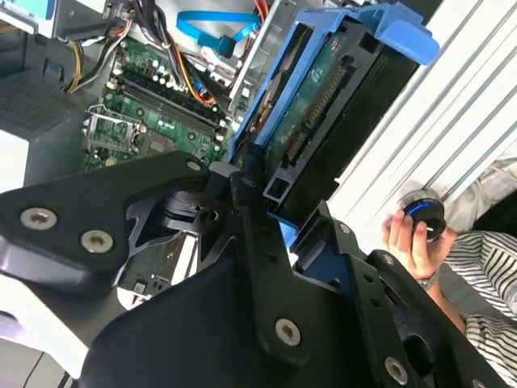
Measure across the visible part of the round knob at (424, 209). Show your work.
True size ≈ 7.5 cm
Edge pixels: (412, 191), (440, 234)
Size in pixels = sqrt((440 - 412)^2 + (234 - 191)^2) = 51 px
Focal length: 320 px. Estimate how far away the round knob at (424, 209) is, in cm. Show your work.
Depth = focal length * true size / size in pixels = 320 * 7.5 / 51 = 47.1 cm
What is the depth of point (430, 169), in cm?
48.3
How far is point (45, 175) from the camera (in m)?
0.375
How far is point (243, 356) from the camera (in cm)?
6.2
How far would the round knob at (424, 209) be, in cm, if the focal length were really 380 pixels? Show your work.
Depth = focal length * true size / size in pixels = 380 * 7.5 / 51 = 55.9 cm
